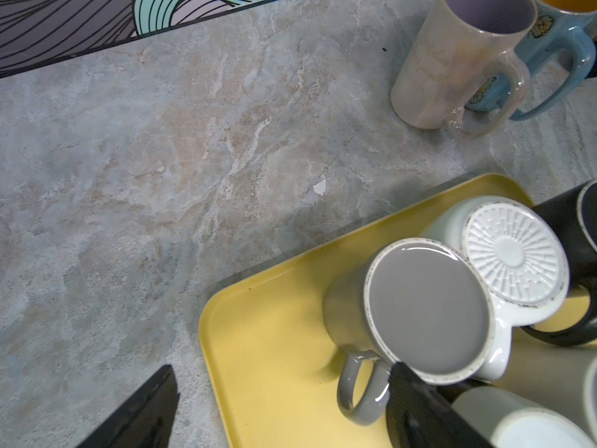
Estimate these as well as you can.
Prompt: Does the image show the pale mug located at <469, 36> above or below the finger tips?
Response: Above

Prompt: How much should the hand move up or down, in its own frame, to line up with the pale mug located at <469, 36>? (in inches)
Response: Up by 5.2 inches

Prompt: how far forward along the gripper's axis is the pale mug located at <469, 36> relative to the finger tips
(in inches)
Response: 8.2 inches

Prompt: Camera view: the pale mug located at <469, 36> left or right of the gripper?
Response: Right

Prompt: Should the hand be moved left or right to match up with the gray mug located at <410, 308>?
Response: Right

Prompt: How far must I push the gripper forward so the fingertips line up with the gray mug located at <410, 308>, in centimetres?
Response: 4.8 centimetres

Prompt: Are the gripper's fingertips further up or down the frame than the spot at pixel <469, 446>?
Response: Up

